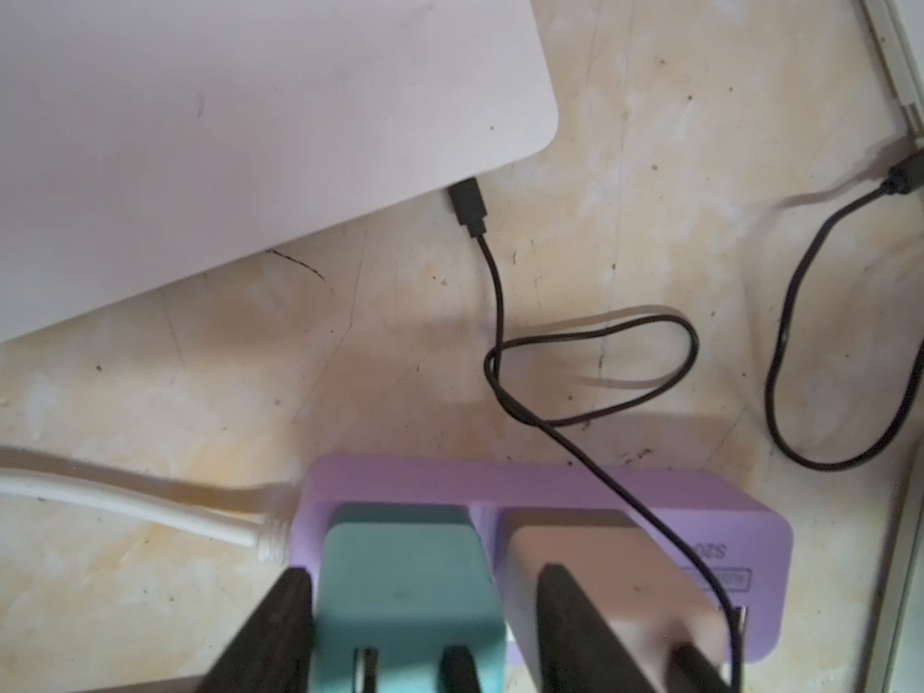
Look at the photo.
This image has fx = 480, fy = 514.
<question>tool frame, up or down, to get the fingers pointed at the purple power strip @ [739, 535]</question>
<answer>down</answer>
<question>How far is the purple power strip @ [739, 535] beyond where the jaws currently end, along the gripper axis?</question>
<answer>1.7 inches</answer>
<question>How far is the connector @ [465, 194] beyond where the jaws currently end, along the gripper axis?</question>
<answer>3.5 inches</answer>
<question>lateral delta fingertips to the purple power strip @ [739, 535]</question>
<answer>3.9 inches to the right</answer>
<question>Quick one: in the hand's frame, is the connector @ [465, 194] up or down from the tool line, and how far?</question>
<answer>2.1 inches up</answer>
